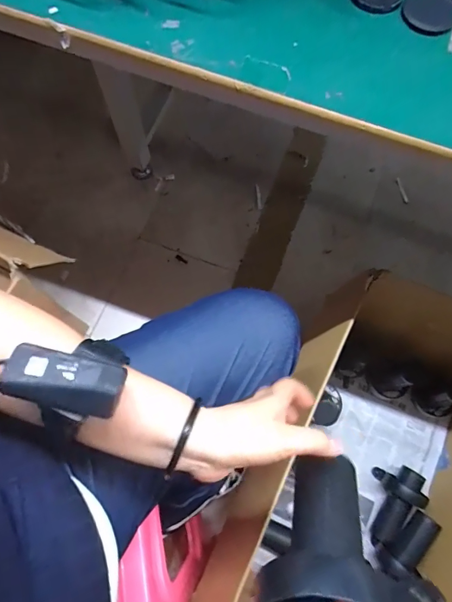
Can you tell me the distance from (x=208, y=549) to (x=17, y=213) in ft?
3.281

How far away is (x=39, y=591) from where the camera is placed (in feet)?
0.892

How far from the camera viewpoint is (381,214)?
1250mm

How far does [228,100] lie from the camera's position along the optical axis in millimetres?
376

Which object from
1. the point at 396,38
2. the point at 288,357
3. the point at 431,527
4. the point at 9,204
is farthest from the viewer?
the point at 9,204

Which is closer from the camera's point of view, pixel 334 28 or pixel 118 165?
pixel 334 28

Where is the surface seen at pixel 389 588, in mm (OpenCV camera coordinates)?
(103, 182, 245)

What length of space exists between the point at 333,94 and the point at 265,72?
63 millimetres

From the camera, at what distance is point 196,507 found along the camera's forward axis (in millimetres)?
650

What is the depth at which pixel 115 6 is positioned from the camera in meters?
0.356

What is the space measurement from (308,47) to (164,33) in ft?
0.435

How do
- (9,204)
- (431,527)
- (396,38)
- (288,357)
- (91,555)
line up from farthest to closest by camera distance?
(9,204) → (431,527) → (288,357) → (396,38) → (91,555)

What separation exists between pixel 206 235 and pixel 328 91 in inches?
33.39

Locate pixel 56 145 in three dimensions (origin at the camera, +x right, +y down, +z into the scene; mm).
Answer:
(-492, -454, 1138)

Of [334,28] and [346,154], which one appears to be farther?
[346,154]

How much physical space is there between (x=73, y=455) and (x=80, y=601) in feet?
0.367

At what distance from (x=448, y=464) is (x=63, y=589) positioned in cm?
91.2

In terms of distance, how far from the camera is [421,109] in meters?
0.384

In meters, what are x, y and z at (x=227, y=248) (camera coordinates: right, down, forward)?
(0.006, -0.160, 1.175)

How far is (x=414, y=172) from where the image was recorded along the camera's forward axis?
1.176 m

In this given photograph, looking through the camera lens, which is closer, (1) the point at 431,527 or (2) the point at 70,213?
(1) the point at 431,527

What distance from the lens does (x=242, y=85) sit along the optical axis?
1.112 ft

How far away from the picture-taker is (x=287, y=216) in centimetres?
115.8
